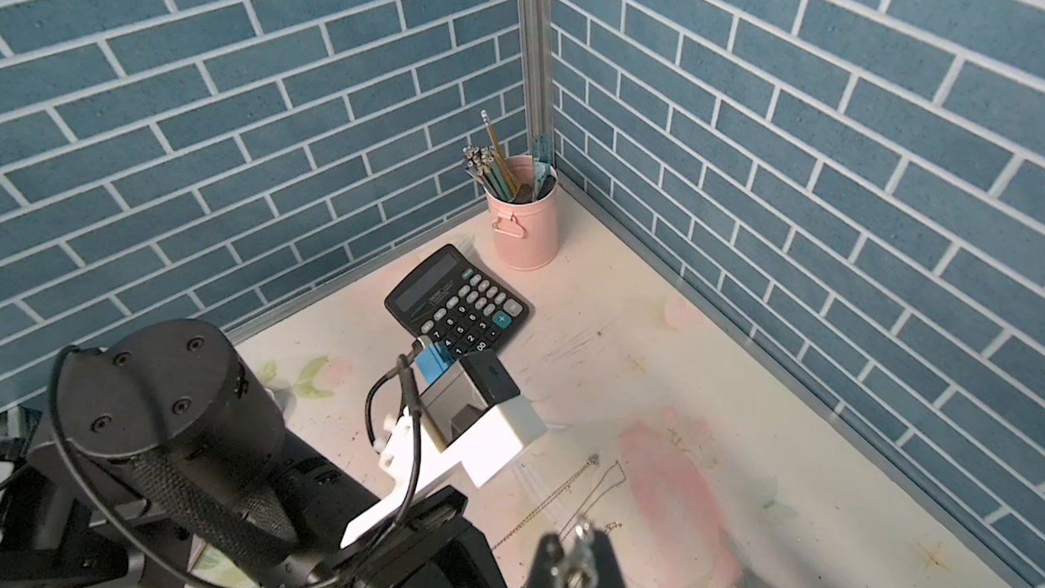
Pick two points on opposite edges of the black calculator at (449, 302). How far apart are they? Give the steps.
True size ~ 14.8 cm
Endpoints: (410, 272), (502, 343)
Apparent size = sqrt((502 - 410)**2 + (343 - 272)**2) = 116 px
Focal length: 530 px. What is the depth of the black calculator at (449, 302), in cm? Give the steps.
Distance = focal length * true size / apparent size = 530 * 14.8 / 116 = 67.6 cm
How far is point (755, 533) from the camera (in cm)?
52.7
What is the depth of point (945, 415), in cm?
50.3
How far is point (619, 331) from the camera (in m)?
0.677
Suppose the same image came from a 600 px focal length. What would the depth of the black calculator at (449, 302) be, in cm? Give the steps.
Distance = focal length * true size / apparent size = 600 * 14.8 / 116 = 76.6 cm
